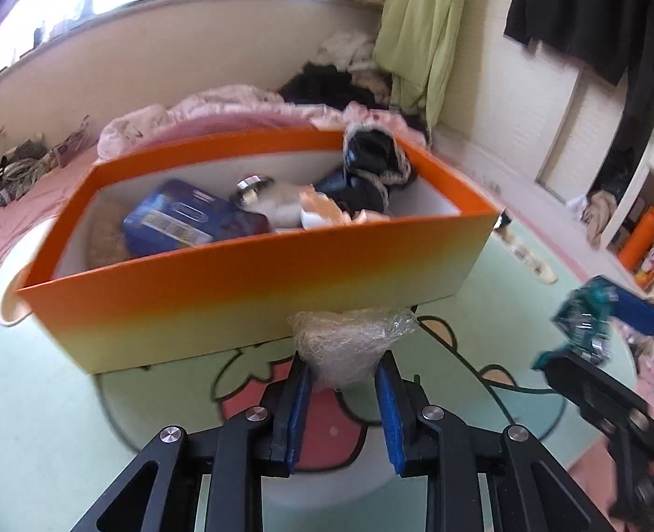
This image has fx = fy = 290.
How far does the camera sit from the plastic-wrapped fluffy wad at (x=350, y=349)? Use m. 0.105 m
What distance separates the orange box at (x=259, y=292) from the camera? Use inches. 4.3 in
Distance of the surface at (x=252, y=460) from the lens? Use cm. 6.0 cm
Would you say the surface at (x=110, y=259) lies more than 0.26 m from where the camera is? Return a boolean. false
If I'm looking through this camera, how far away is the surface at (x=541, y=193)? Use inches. 27.2 in
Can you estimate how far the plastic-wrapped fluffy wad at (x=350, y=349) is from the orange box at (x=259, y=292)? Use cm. 4.1 cm
